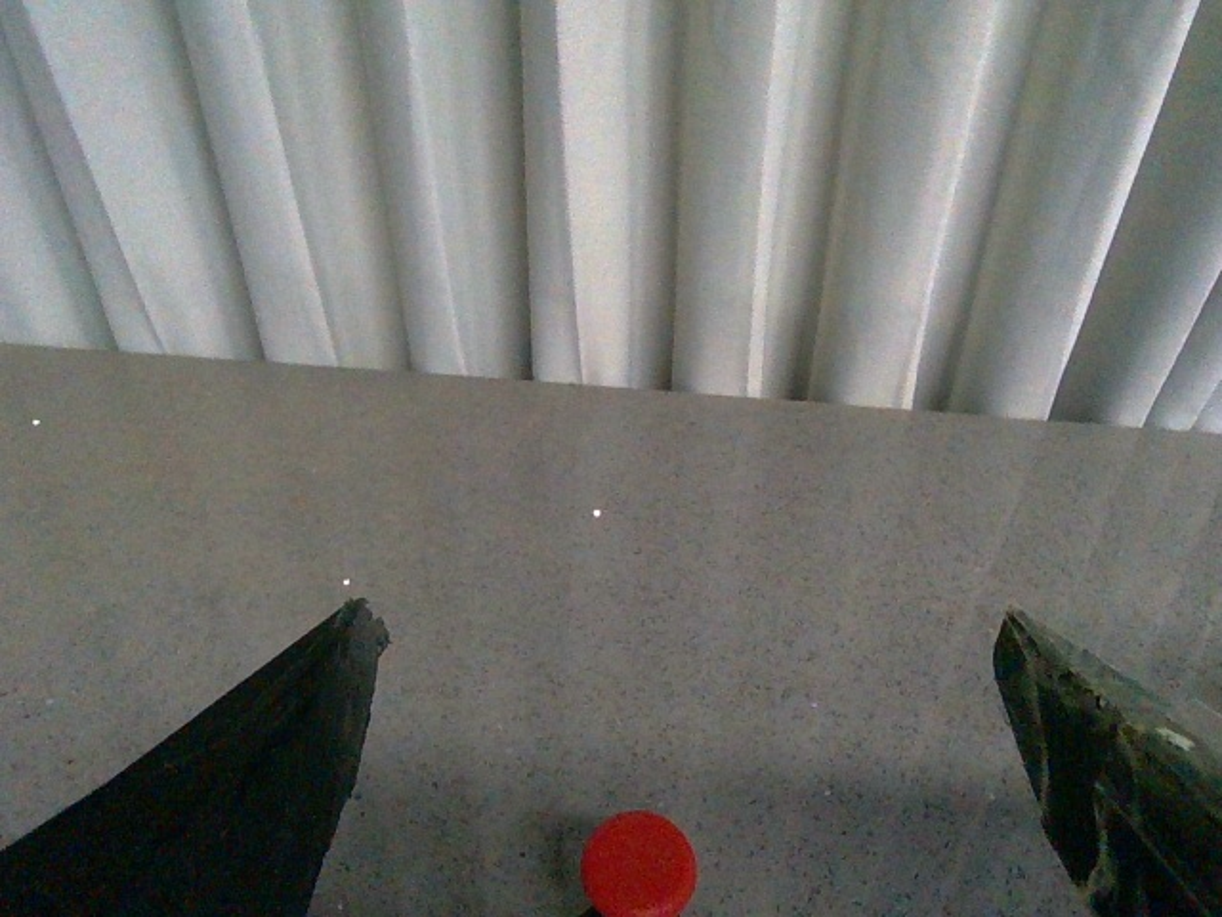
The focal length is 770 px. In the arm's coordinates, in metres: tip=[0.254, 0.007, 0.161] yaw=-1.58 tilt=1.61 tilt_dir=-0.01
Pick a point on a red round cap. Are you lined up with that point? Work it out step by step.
Red round cap: pixel (638, 864)
Where the gripper would land if it went straight down: below the image
Gap right in the image ~ 0.005 m
Gap up in the image ~ 0.076 m
Image right, in the arm's axes = (cos(yaw), sin(yaw)) = (cos(-1.58), sin(-1.58)) = (-0.009, -1.000)
Image up, in the arm's axes = (-sin(yaw), cos(yaw)) = (1.000, -0.009)
Move = gap right * image right + gap up * image up = 0.005 * (-0.009, -1.000) + 0.076 * (1.000, -0.009) = (0.076, -0.006) m
New position = tip + move = (0.254, 0.007) + (0.076, -0.006) = (0.330, 0.001) m
Length of the move = sqrt(0.076**2 + (-0.006)**2) = 0.076 m
Lined up (within 0.02 m)? 0.076 >= 0.02, so no
